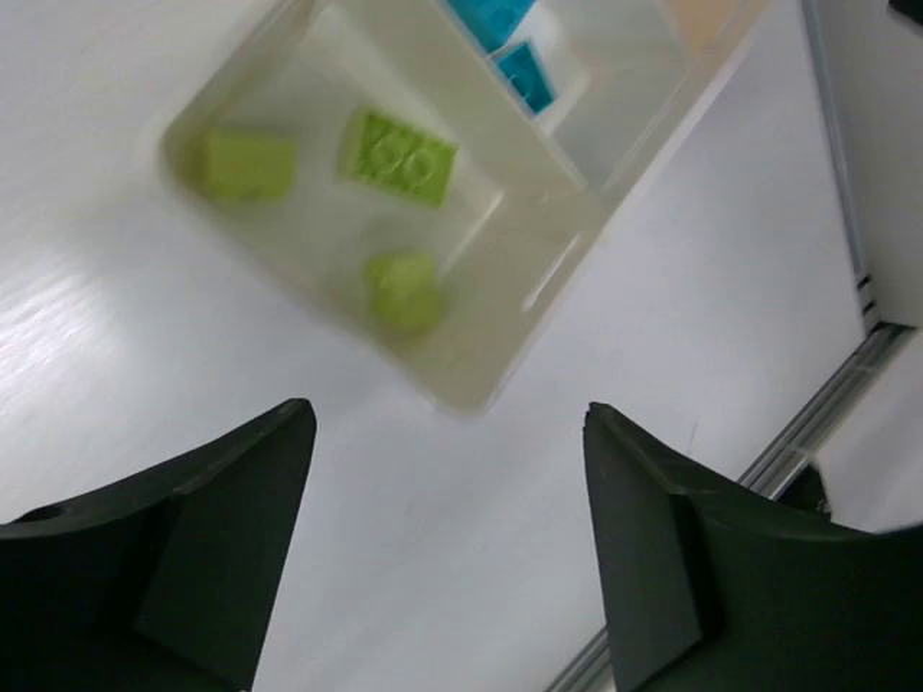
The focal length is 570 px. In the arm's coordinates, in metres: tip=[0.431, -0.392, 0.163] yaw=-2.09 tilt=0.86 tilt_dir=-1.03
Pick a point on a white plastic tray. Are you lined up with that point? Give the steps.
White plastic tray: pixel (537, 191)
Spot straight below the gripper: (305, 345)
Error right in the image ≈ 0.103 m
Error up in the image ≈ 0.073 m
Image right, in the arm's axes = (cos(yaw), sin(yaw)) = (cos(-2.09), sin(-2.09)) = (-0.496, -0.868)
Image up, in the arm's axes = (-sin(yaw), cos(yaw)) = (0.868, -0.496)
Move = error right × image right + error up × image up = 0.103 × (-0.496, -0.868) + 0.073 × (0.868, -0.496) = (0.012, -0.126) m
New position = tip + move = (0.431, -0.392) + (0.012, -0.126) = (0.443, -0.518) m
Distance to move = √(0.012² + (-0.126)²) = 0.127 m
Lined up (within 0.02 m)? 0.127 ≥ 0.02, so no
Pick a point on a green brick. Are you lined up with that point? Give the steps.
Green brick: pixel (390, 154)
Spot straight below the gripper: (305, 345)
Error right in the image ≈ 0.033 m
Error up in the image ≈ 0.086 m
Image right, in the arm's axes = (cos(yaw), sin(yaw)) = (cos(-2.09), sin(-2.09)) = (-0.496, -0.868)
Image up, in the arm's axes = (-sin(yaw), cos(yaw)) = (0.868, -0.496)
Move = error right × image right + error up × image up = 0.033 × (-0.496, -0.868) + 0.086 × (0.868, -0.496) = (0.058, -0.071) m
New position = tip + move = (0.431, -0.392) + (0.058, -0.071) = (0.489, -0.463) m
Distance to move = √(0.058² + (-0.071)²) = 0.092 m
Lined up (within 0.02 m)? 0.092 ≥ 0.02, so no
